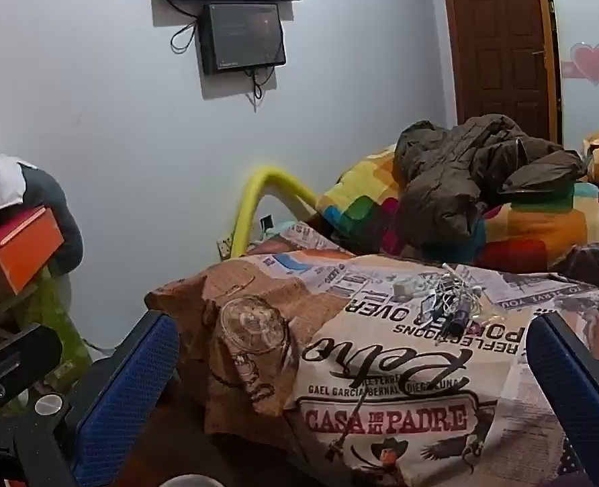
Query: In this photo, does pixel (433, 21) lie less than 2 m from the point the shot was taken from? Yes or no?
Result: No
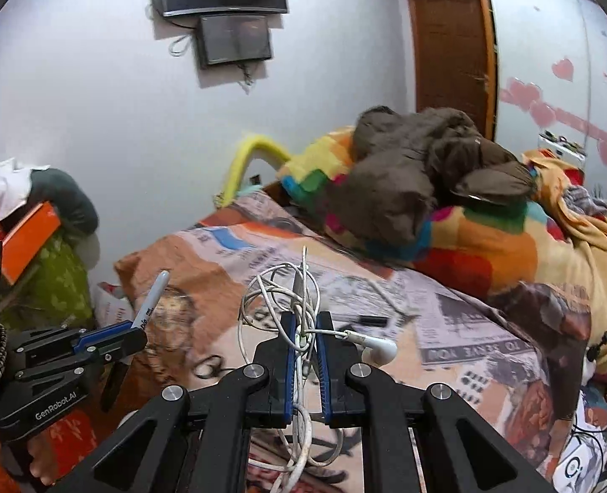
Query: In this photo, does pixel (96, 228) lie less than 0.4 m from the point the shot was taken from? Yes or no?
Result: No
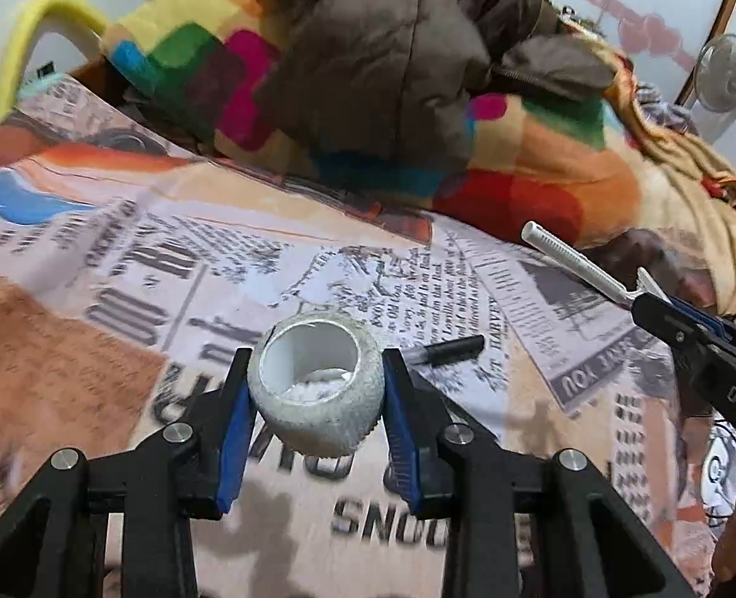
Query: In this photo, does pixel (563, 225) lie less than 0.7 m from the point the shot was taken from? Yes or no?
Result: Yes
